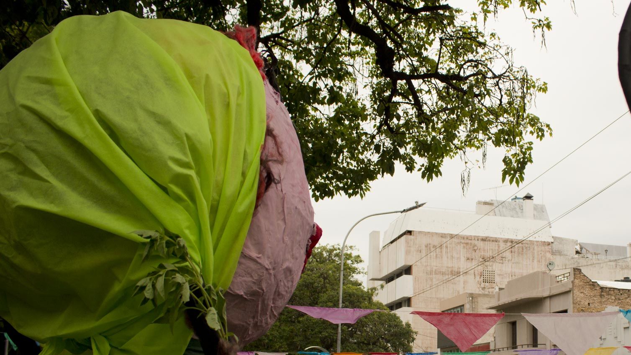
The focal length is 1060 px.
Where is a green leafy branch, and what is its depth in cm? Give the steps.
Position in the image: (179, 282)
Edge pixels: (134, 230), (225, 338)
Apparent size = √((225 − 134)² + (338 − 230)²) = 141 px
Real size ≈ 40.0 cm
Distance from the camera = focal length × real size / apparent size = 1060 × 40.0 / 141 = 300.7 cm
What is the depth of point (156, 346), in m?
3.07
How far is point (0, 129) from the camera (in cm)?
306.7
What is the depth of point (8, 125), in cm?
306.3
